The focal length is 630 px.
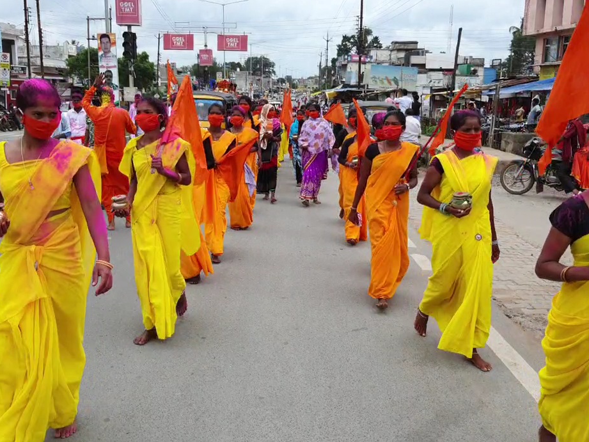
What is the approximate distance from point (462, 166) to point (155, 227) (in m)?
2.16

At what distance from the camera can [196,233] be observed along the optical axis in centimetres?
518

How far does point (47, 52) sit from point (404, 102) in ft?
192

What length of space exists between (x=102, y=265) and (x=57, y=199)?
38 centimetres

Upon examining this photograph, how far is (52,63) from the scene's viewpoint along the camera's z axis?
58113 mm

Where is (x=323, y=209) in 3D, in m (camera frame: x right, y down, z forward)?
(0.49, -0.20, 10.95)

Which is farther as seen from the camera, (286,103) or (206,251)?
(286,103)

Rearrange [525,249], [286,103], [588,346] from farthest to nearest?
1. [286,103]
2. [525,249]
3. [588,346]

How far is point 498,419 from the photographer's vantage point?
11.7 feet

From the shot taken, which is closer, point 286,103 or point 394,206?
point 394,206

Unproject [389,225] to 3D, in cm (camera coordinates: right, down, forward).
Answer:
(82, 4, 548)

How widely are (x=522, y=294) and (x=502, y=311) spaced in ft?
1.96

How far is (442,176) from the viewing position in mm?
4343

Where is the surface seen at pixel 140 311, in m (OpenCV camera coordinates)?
(-1.29, 0.76, 5.27)

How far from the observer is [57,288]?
2.98 metres

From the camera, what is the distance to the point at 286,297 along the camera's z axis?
5.78m

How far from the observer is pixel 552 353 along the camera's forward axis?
2848mm

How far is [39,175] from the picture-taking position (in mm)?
2878

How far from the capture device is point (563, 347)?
9.14ft

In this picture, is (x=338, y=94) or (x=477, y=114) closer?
(x=477, y=114)

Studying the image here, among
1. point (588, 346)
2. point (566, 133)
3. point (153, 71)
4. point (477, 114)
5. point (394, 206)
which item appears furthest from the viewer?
point (153, 71)

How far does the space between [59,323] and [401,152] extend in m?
3.38

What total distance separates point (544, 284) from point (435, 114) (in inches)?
1188
